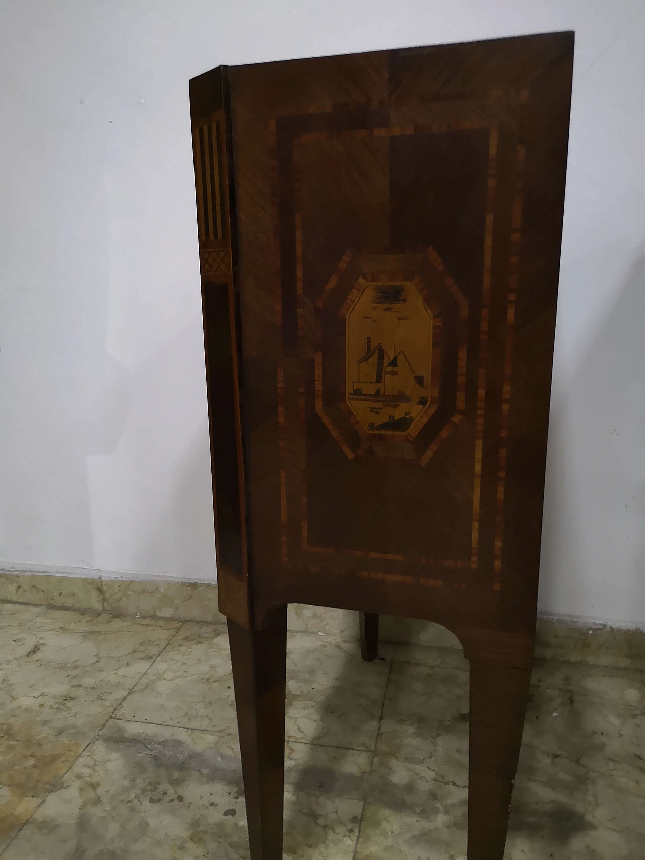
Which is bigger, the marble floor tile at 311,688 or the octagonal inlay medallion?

The marble floor tile

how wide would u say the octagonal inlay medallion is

3.5 in

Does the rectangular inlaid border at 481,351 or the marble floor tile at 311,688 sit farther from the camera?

The marble floor tile

